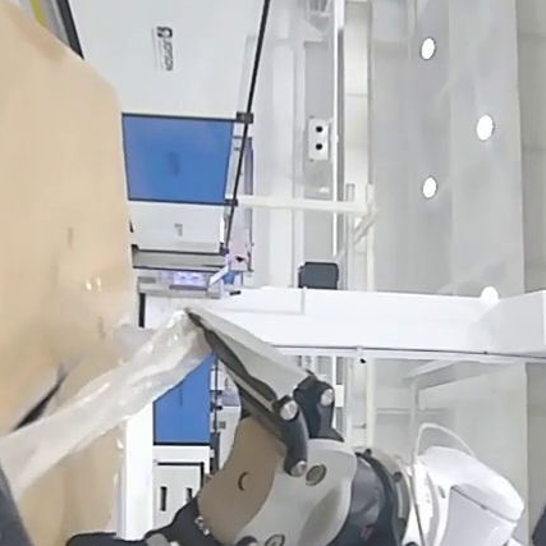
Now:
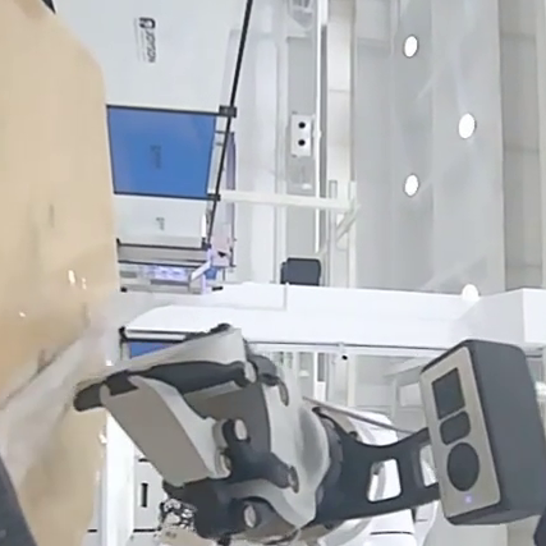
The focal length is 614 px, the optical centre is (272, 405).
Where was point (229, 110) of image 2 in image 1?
[246, 116]
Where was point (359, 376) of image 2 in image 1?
[378, 379]
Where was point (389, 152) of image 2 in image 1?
[407, 155]
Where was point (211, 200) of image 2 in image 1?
[229, 205]
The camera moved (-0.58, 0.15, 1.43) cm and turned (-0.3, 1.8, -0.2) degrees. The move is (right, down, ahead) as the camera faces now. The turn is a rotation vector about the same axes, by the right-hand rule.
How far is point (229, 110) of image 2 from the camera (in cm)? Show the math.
Same point in image 1: (246, 116)
Lens distortion: small
With the camera's turn undone = (246, 116) rotated by (0.3, -1.8, 0.2) degrees = (228, 111)
Parallax in x = 228 − 229 = -1 px, too small to triangulate
Depth ≈ 385.3 cm
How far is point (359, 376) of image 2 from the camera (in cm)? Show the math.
Same point in image 1: (378, 379)
Lens distortion: small
With the camera's turn undone = (378, 379) rotated by (0.3, -1.8, 0.2) degrees = (358, 376)
Parallax in x = 358 − 359 = -1 px, too small to triangulate
Depth ≈ 731.7 cm
